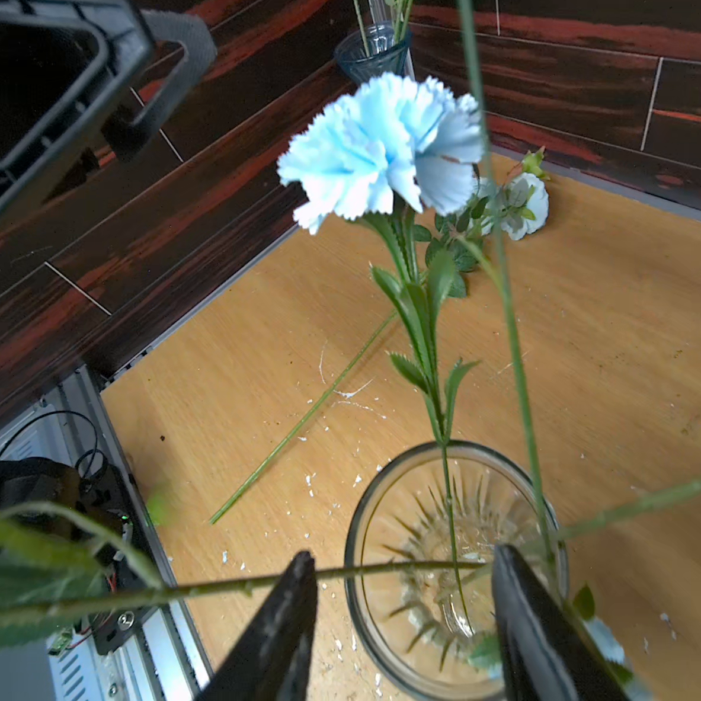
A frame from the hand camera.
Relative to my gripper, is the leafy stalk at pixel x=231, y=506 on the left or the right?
left
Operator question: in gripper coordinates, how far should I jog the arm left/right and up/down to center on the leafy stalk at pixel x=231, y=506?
0.187m left, 0.268m down
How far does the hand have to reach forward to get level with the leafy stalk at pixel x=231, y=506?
0.260m
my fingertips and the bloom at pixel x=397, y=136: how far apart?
0.122m
